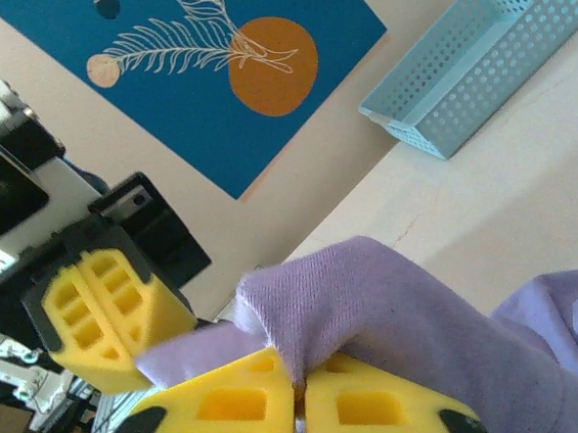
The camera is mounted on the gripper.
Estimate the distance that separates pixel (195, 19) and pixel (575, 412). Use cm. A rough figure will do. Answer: 68cm.
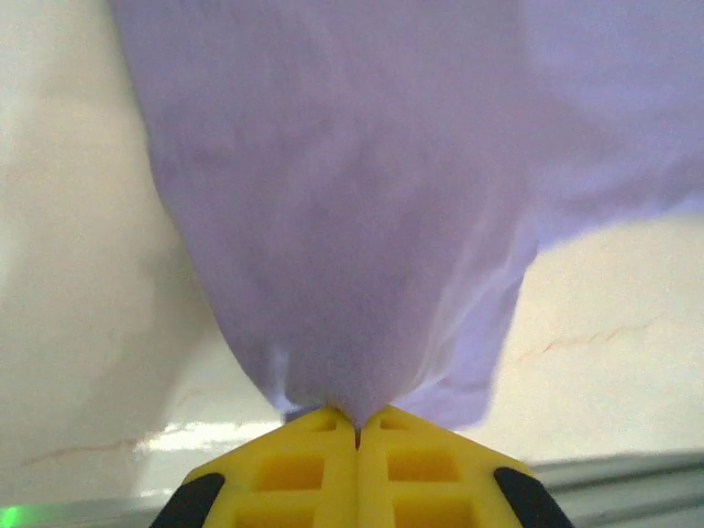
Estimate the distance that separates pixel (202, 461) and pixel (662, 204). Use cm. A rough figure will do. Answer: 29cm.
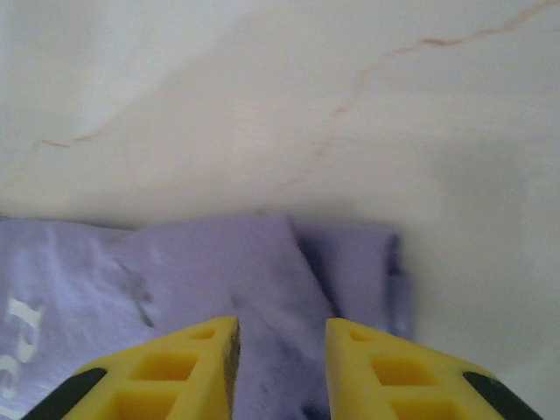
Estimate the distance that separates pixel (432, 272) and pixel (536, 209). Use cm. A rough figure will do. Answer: 4cm.
